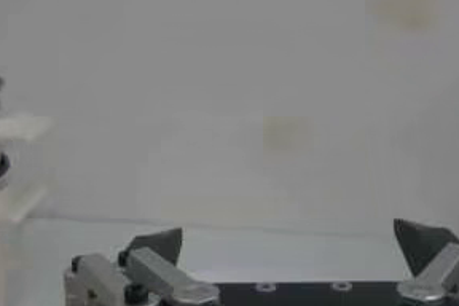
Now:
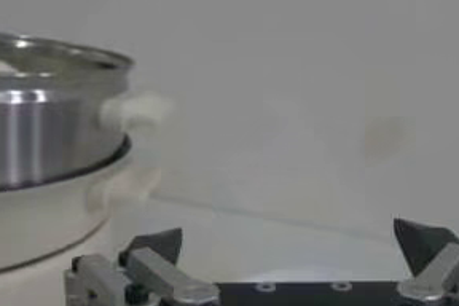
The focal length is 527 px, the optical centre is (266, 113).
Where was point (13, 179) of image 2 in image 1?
out of view
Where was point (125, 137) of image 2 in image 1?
[2, 158]
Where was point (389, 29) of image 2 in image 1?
[275, 29]
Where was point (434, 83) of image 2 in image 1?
[322, 78]
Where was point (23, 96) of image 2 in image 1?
out of view
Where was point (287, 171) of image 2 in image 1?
[191, 176]
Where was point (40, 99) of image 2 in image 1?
out of view
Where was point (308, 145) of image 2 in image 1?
[208, 149]
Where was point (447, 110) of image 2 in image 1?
[337, 102]
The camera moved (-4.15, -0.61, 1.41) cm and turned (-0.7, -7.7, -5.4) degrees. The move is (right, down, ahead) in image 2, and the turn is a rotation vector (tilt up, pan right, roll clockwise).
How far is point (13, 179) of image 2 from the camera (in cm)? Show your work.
Same point in image 1: out of view, so can't triangulate
Estimated depth ≈ 33.4 cm
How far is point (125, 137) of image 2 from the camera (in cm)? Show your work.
Same point in image 1: (2, 158)
Lens distortion: small
With the camera's turn undone = (2, 158) rotated by (0.7, 7.7, 5.4) degrees = (83, 129)
Parallax in x = 83 − 125 = -42 px
Pixels from centre = 83 − 266 = -183 px
Depth = (focal length × move right − pixels from centre × move ahead) / parallax = (527 × (-4.15) − (-183) × 1.41) / (-42) = (-2187.05 − (-258.03)) / (-42) = -1929.02 / (-42) = 45.9 cm
